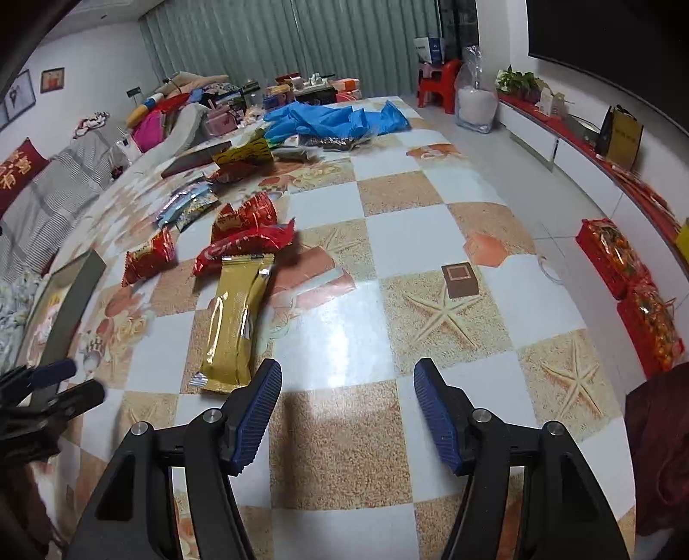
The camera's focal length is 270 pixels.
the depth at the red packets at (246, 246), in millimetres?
Close to 175 mm.

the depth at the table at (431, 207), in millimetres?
Close to 194 mm.

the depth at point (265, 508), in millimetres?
Close to 92 mm.

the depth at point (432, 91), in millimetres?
Close to 1841 mm.

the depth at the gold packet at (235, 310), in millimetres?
Close to 145 mm.

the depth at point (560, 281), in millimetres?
Close to 135 mm.

